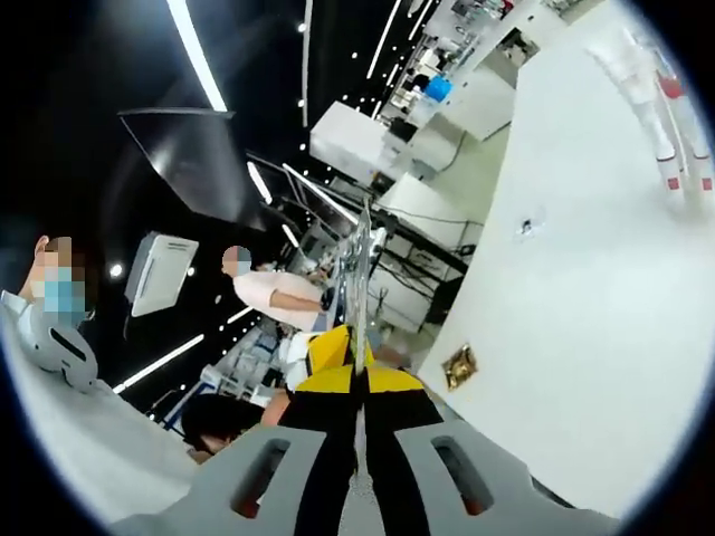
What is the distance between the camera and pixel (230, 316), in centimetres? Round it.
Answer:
Around 460 centimetres.
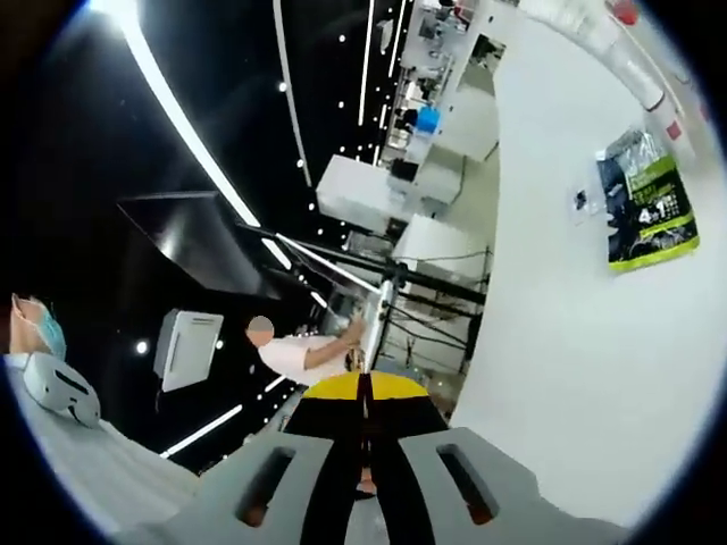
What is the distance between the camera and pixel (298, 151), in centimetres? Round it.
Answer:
Around 359 centimetres.
